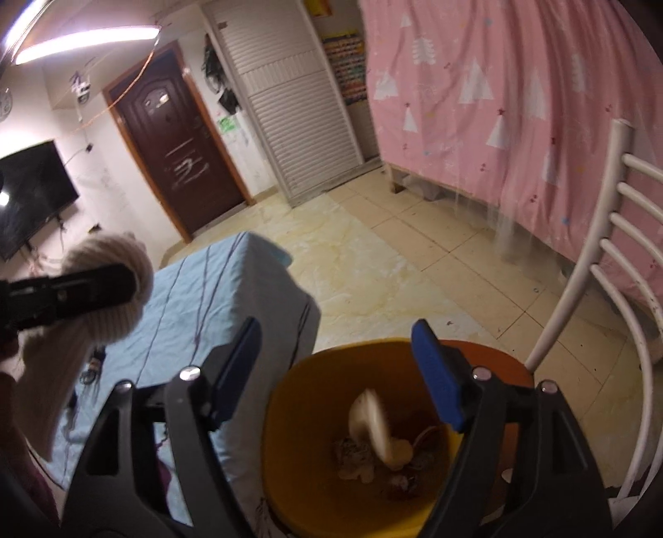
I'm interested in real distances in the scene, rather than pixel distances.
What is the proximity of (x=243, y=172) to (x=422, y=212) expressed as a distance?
181.6 cm

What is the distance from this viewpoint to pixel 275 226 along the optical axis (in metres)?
2.001

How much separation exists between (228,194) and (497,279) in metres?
2.512

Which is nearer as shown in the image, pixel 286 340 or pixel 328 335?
pixel 286 340

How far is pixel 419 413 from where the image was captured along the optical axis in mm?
339

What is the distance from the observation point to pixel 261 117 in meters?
1.653

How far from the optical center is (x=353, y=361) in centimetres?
28.7

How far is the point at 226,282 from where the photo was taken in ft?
0.827

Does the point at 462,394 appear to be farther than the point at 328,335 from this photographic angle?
No

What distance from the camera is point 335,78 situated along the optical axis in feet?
5.508

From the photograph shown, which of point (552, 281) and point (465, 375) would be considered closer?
point (465, 375)

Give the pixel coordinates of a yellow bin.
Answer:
[290, 476]

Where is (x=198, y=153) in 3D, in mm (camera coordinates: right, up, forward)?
(-1392, 1086, 2149)

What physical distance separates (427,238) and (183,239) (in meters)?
2.400

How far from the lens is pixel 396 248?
1.347 m

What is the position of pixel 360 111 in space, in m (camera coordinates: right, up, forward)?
(0.218, 1.305, 1.958)

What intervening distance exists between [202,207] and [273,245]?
8.127 feet

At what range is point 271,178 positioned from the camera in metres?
2.342
